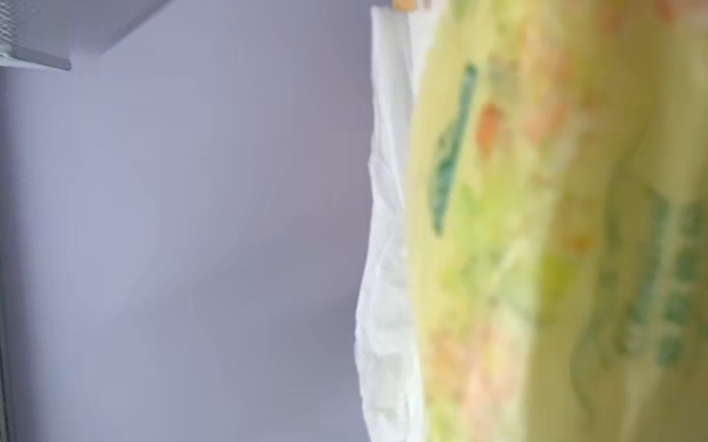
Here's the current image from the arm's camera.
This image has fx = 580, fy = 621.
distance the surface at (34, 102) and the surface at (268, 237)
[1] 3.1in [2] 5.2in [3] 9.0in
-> 3
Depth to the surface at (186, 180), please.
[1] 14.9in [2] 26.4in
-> 2
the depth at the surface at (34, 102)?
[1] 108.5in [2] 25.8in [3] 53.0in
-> 2
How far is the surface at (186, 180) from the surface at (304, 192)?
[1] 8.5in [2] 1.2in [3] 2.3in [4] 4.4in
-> 4
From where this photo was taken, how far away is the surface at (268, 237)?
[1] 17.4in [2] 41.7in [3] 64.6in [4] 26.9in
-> 4
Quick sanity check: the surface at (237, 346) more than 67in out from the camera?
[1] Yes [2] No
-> 2
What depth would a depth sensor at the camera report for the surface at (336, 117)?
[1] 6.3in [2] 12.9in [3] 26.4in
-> 3
